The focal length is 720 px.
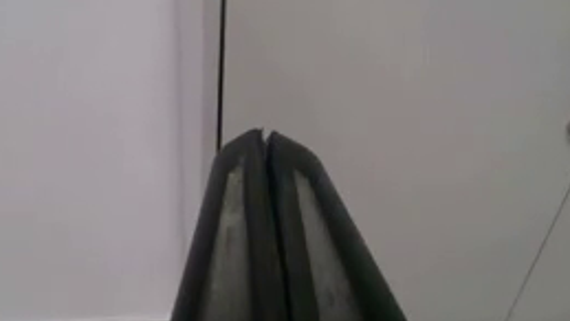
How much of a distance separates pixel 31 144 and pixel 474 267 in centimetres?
49.4

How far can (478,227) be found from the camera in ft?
1.850

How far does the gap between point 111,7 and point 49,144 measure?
18.6cm

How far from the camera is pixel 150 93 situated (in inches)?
30.71

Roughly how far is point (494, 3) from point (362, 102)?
0.095 m

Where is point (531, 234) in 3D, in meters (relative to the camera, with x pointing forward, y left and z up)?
(0.582, -0.189, -0.058)

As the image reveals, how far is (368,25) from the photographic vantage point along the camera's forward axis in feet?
1.397

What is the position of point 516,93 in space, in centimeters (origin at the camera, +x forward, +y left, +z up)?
(48.4, -14.6, 4.3)

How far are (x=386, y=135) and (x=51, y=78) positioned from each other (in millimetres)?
415

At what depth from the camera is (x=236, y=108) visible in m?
0.443

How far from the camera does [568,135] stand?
520mm

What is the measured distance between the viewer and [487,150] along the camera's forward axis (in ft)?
1.683

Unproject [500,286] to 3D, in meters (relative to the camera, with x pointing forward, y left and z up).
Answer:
(0.621, -0.177, -0.107)

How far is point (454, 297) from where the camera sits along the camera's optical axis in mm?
618

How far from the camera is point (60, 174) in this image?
2.717 feet

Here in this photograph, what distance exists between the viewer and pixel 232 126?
0.451 metres
